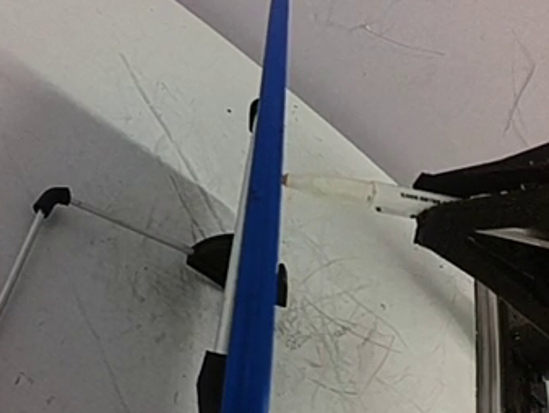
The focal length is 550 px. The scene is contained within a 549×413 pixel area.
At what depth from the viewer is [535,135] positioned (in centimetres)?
61.1

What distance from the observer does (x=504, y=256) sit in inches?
7.67

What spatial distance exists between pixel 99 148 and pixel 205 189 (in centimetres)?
8.9

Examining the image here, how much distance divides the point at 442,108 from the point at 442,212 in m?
0.482

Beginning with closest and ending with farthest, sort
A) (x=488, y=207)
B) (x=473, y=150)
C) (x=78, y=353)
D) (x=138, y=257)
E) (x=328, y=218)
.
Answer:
(x=488, y=207) → (x=78, y=353) → (x=138, y=257) → (x=328, y=218) → (x=473, y=150)

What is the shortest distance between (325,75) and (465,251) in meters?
0.491

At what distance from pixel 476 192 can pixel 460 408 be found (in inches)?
12.61

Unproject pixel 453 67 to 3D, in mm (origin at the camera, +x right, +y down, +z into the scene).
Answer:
(208, -162, 607)

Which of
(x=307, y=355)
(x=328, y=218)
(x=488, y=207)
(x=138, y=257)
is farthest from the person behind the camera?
(x=328, y=218)

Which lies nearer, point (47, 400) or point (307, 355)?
point (47, 400)

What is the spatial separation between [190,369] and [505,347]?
14.66 inches

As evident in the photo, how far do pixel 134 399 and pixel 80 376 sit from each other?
0.031m

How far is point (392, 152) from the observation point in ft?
2.195

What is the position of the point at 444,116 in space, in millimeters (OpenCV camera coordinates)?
(203, -108, 635)

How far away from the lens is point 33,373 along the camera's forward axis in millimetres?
244

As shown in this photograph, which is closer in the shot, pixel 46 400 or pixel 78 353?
pixel 46 400

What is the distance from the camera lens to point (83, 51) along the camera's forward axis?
0.444 meters

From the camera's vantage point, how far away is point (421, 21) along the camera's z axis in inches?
23.43

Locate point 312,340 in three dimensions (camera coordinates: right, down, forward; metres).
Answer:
(0.028, 0.096, 0.388)

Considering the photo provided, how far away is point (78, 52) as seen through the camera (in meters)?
0.438

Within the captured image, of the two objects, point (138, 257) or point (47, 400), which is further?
point (138, 257)

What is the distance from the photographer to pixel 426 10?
0.588 metres

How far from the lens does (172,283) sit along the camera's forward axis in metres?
0.342
